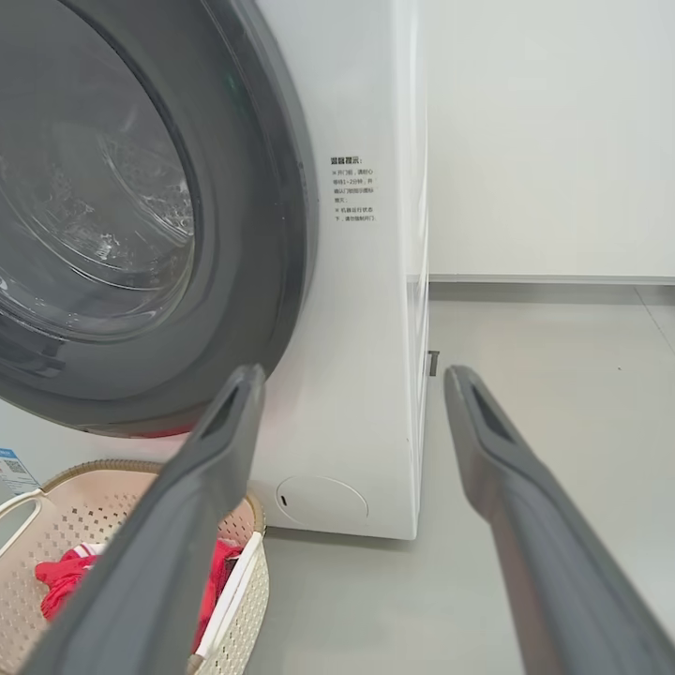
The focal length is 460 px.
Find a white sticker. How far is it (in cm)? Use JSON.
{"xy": [351, 176], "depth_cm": 32.1}
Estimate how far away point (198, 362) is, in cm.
39.5
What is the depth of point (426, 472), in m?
0.68
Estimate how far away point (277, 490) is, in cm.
54.7
